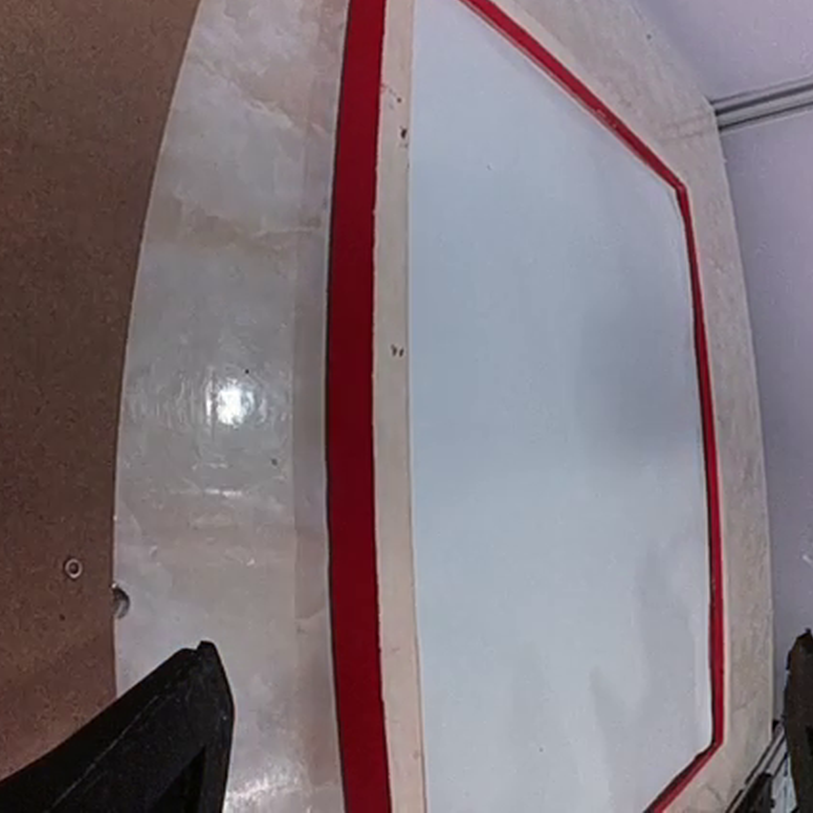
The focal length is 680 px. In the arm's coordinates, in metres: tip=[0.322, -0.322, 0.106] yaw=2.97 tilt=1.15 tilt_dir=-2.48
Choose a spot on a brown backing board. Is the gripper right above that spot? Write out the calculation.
Brown backing board: pixel (37, 14)
Spot straight below the gripper: (179, 627)
Gap right in the picture: about -0.070 m
Gap up in the picture: about 0.143 m
Picture right, in the arm's axes = (cos(yaw), sin(yaw)) = (cos(2.97), sin(2.97)) = (-0.985, 0.171)
Picture up, in the arm's axes = (-sin(yaw), cos(yaw)) = (-0.171, -0.985)
Move = gap right * picture right + gap up * picture up = -0.070 * (-0.985, 0.171) + 0.143 * (-0.171, -0.985) = (0.044, -0.153) m
Target = tip + move = (0.322, -0.322) + (0.044, -0.153) = (0.366, -0.475) m
Length of the move = sqrt(0.044^2 + (-0.153)^2) = 0.159 m
Lined up (within 0.02 m)? 0.159 >= 0.02, so no
